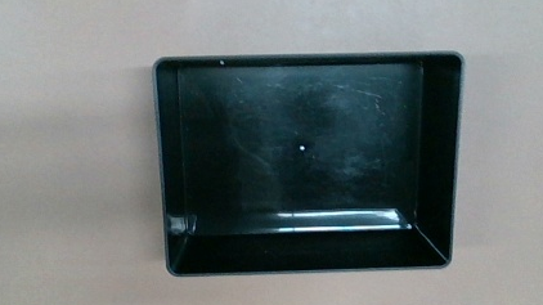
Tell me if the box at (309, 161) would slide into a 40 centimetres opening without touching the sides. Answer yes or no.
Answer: Yes
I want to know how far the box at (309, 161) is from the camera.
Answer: It's 63.5 centimetres away.
